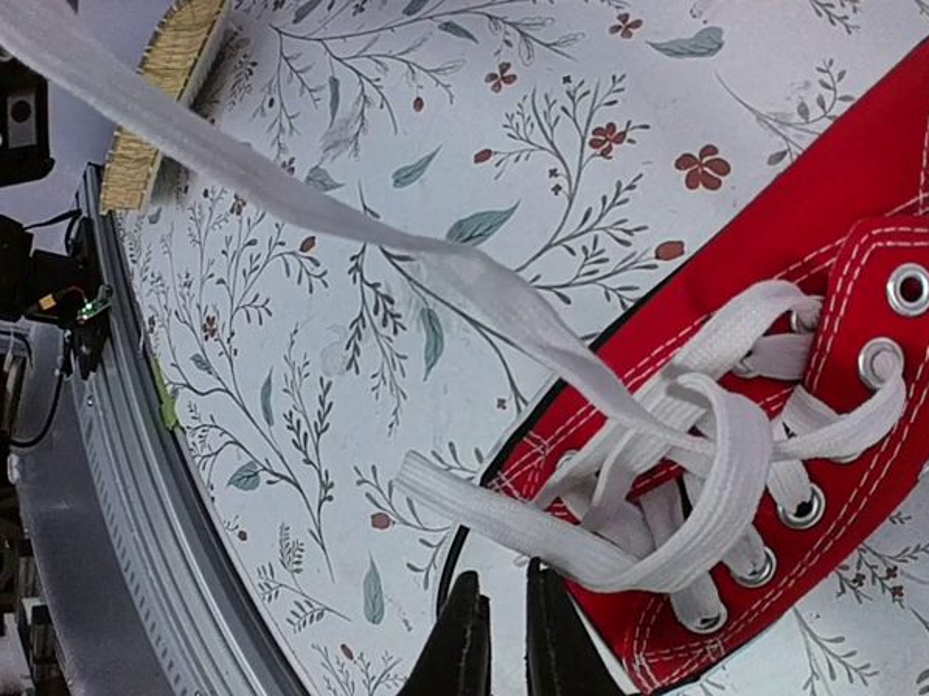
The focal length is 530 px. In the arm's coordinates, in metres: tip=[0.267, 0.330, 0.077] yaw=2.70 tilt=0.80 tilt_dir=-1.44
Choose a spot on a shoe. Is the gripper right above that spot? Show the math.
Shoe: pixel (841, 261)
Where the gripper would land: (615, 526)
Offset right in the picture ≈ 0.066 m
Offset up in the picture ≈ 0.059 m
Picture right, in the arm's axes = (cos(yaw), sin(yaw)) = (cos(2.70), sin(2.70)) = (-0.904, 0.427)
Picture up, in the arm's axes = (-sin(yaw), cos(yaw)) = (-0.427, -0.904)
Move = offset right · picture right + offset up · picture up = 0.066 · (-0.904, 0.427) + 0.059 · (-0.427, -0.904) = (-0.085, -0.025) m
Goal = tip + move = (0.267, 0.330) + (-0.085, -0.025) = (0.182, 0.305) m
Distance to move = √((-0.085)² + (-0.025)²) = 0.089 m
Lined up (within 0.02 m)? 0.089 ≥ 0.02, so no
